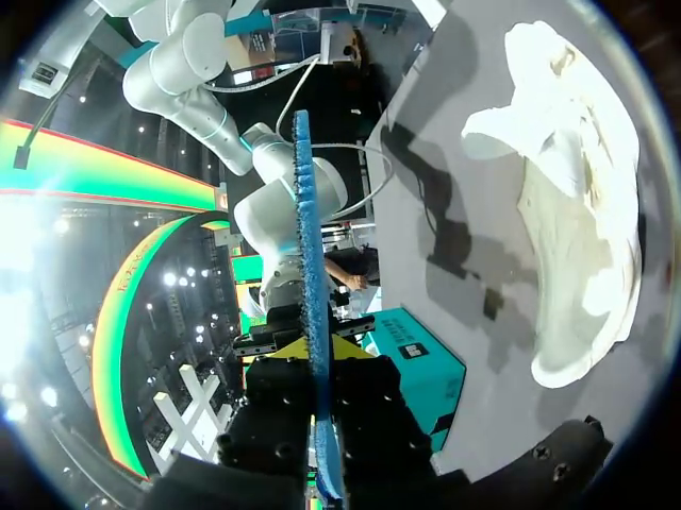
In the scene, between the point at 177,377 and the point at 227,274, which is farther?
the point at 227,274

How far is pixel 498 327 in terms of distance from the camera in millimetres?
246

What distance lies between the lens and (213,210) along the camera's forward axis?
5.381 meters

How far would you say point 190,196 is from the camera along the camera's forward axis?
175.21 inches

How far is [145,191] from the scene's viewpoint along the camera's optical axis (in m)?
3.006

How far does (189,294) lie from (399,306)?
19.289 ft

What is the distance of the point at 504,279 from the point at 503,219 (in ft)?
0.265

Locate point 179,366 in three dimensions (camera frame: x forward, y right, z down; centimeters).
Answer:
(403.1, -374.3, 272.2)

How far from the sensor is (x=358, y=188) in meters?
2.393

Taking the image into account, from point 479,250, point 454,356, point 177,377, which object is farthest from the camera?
point 177,377

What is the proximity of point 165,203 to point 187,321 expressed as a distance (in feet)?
9.842

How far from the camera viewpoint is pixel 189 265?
5055 millimetres

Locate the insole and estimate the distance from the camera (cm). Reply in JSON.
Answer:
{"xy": [306, 213], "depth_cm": 8.3}

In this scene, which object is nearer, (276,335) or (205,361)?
(276,335)

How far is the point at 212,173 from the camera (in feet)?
19.230

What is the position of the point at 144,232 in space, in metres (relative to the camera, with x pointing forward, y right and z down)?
(3.630, -4.140, -0.487)

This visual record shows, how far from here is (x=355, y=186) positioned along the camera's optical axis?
2.381 metres

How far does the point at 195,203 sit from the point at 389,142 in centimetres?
541.1
